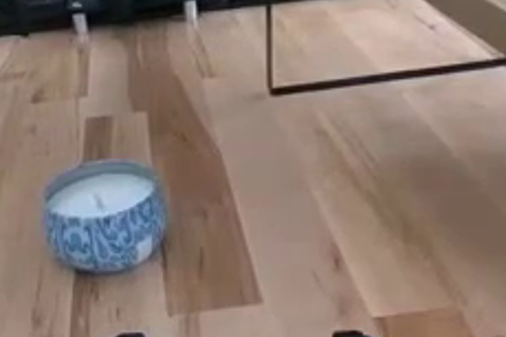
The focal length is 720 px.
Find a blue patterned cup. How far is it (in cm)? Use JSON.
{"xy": [104, 201], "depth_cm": 36.2}
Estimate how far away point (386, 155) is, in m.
0.435
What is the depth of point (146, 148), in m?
0.469
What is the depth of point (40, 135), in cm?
50.1
